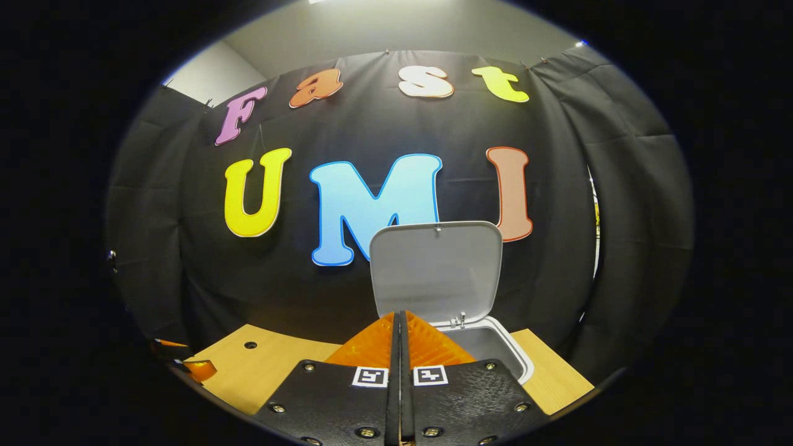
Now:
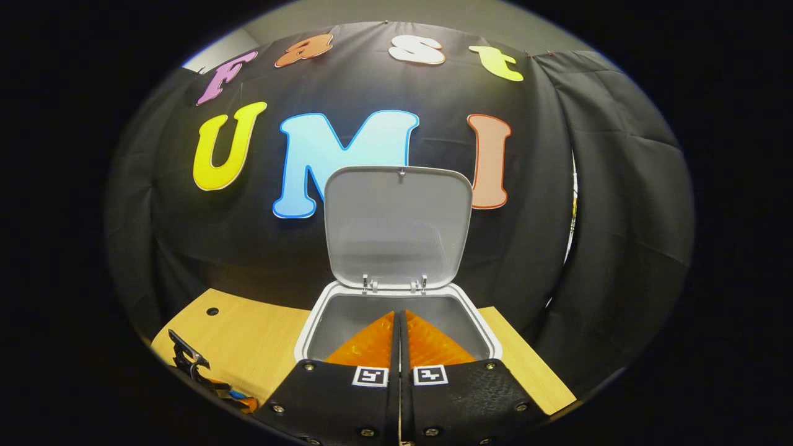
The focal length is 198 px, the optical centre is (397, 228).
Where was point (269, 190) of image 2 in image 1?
[306, 238]
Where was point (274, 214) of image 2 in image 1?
[313, 262]
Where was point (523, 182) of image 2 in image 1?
[546, 206]
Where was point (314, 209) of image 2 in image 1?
[352, 257]
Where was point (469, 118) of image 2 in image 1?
[488, 152]
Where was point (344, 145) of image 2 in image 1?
[375, 194]
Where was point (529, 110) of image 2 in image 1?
[540, 131]
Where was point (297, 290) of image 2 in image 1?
[339, 328]
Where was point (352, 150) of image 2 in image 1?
[383, 199]
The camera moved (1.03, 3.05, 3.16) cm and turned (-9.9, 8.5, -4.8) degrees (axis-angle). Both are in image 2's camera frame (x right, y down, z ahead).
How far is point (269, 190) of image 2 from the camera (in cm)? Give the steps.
Match in image 1: (306, 238)
Lens distortion: too large to triangulate
Depth ≈ 40.1 cm
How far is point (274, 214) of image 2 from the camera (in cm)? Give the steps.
Match in image 1: (313, 262)
Lens distortion: too large to triangulate
Depth ≈ 41.5 cm
